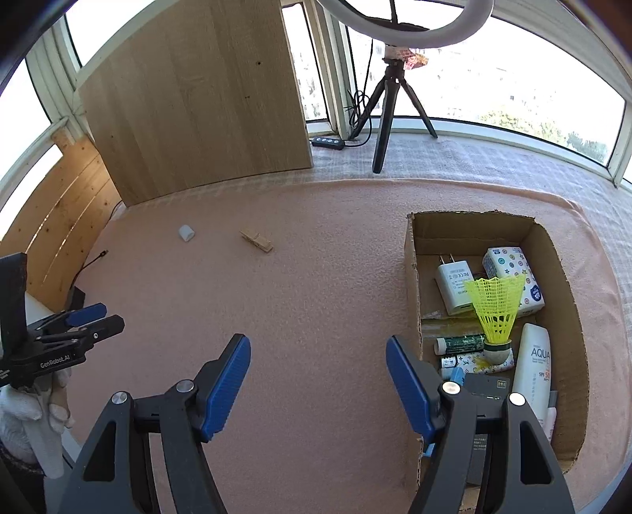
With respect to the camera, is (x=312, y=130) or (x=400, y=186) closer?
(x=400, y=186)

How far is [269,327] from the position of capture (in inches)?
10.06

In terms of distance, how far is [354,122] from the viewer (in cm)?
40.1

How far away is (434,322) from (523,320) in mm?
112

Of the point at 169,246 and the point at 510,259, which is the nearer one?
the point at 510,259

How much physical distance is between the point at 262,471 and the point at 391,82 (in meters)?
0.528

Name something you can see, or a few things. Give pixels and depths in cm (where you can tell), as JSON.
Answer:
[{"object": "white charger", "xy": [454, 289], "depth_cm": 20.4}, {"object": "sunscreen tube", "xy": [533, 372]}, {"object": "yellow shuttlecock", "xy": [496, 312], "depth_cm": 16.6}, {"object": "cardboard box", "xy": [413, 277], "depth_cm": 19.1}, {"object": "tissue pack", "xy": [508, 261], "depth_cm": 19.6}, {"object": "tripod", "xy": [389, 115], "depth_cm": 31.0}]

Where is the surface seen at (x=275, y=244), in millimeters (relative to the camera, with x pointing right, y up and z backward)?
(-54, 39, -318)

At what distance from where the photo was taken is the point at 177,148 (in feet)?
1.282

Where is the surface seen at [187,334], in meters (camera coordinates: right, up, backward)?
(-0.162, -0.075, -0.269)

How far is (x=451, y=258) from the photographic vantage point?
0.247m

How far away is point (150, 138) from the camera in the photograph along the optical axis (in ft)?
1.214

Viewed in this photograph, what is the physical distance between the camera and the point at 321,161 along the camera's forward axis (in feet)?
1.343

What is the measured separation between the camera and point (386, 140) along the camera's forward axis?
33.6 cm

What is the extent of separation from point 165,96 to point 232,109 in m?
0.156

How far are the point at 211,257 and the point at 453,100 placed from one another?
571 millimetres

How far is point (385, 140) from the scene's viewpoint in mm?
336
